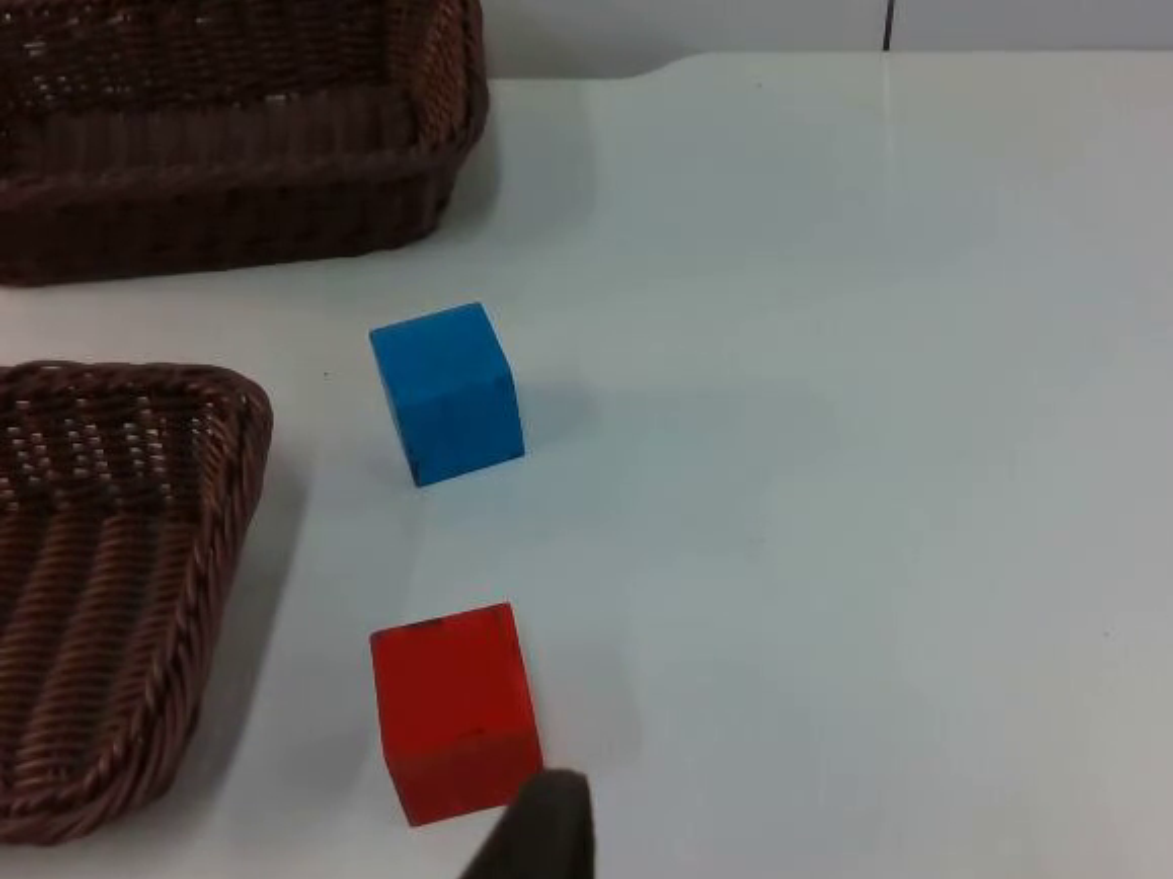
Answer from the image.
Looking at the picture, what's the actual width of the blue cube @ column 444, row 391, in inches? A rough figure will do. About 2 in.
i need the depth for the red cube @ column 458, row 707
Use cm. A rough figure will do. About 39 cm.
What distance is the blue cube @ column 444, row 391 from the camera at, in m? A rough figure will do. About 0.48 m.
